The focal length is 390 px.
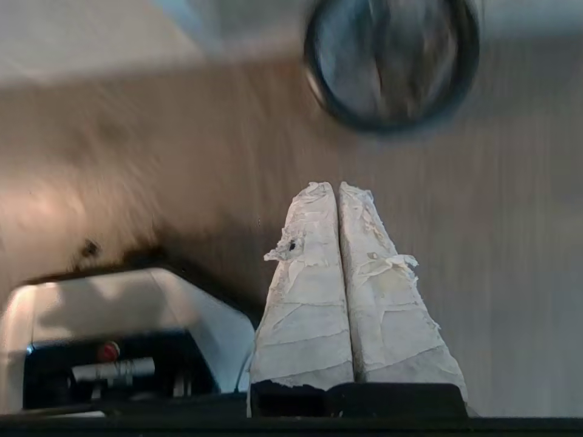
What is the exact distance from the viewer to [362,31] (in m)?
0.519

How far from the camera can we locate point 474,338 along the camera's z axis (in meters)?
0.864

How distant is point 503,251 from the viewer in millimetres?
840

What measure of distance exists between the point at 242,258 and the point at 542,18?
31.74 inches

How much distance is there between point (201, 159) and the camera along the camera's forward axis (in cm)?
82.8

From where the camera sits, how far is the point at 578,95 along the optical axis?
2.664ft

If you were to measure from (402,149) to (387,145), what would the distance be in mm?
35

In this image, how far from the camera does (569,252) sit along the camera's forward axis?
2.751ft

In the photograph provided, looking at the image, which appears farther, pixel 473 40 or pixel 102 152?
pixel 102 152

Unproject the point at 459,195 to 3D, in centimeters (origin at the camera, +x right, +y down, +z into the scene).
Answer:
(36.1, -5.0, 83.2)

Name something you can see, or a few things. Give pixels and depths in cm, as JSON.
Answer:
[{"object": "blurred bin", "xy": [393, 60], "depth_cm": 55.2}]

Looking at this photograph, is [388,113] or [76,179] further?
[76,179]

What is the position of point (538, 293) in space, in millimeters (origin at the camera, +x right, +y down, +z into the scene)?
(547, 167, 848)

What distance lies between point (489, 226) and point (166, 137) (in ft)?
2.342

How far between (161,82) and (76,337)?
0.511 m

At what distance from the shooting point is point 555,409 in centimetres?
86.7

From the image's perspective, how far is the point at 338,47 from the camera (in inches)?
19.66

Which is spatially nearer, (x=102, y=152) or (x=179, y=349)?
(x=179, y=349)
